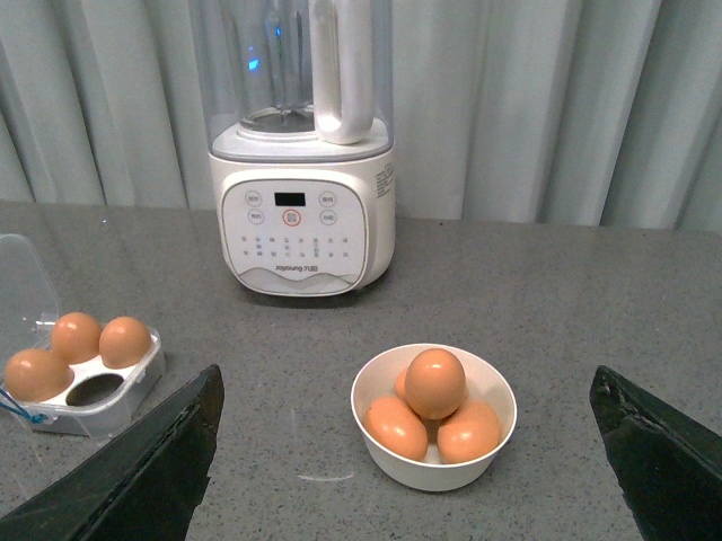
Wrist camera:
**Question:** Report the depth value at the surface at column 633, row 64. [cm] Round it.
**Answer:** 60cm, roughly.

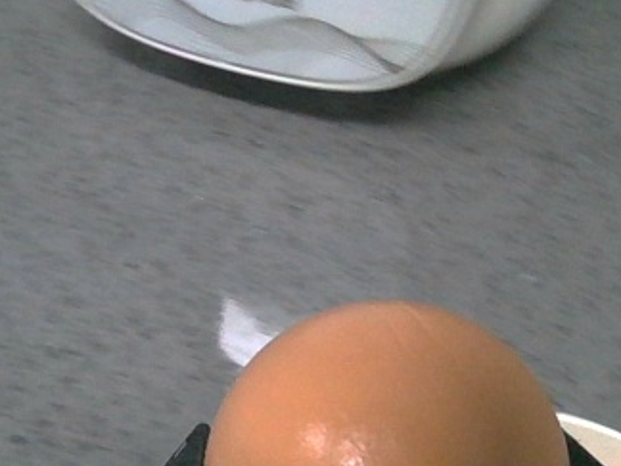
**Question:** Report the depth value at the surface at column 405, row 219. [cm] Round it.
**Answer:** 26cm, roughly.

